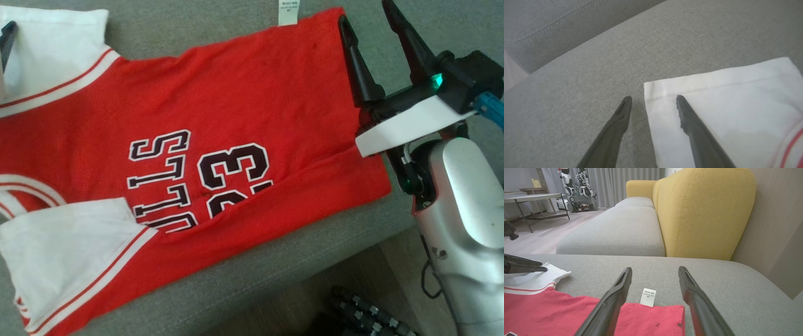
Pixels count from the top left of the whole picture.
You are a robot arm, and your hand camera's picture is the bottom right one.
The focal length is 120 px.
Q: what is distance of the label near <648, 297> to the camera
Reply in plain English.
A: It's about 0.232 m away.
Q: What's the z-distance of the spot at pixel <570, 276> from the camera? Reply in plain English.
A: 0.290 m.
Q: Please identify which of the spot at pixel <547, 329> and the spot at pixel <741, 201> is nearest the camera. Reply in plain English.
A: The spot at pixel <547, 329>, it seems.
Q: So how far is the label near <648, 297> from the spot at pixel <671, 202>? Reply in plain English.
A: About 0.452 m apart.
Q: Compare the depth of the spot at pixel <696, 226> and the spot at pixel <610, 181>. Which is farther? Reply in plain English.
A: It would be the spot at pixel <610, 181>.
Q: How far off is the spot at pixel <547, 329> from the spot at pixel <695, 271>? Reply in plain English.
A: About 0.342 m apart.
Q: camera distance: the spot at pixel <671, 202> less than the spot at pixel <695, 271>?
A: no
